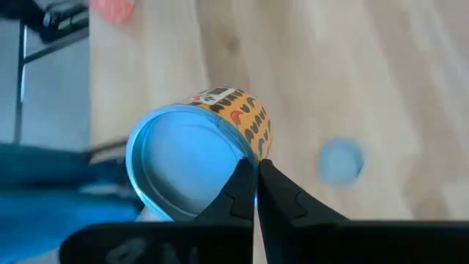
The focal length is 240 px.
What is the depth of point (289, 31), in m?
0.464
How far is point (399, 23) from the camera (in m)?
0.402
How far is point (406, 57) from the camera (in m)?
0.386
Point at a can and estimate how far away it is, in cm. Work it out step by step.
Position in the image: (193, 138)
Opposite edges: (137, 193), (254, 97)
Apparent size = √((254 - 137)² + (193 - 97)²) = 151 px
Real size ≈ 8.0 cm
Distance from the camera = focal length × real size / apparent size = 240 × 8.0 / 151 = 12.7 cm
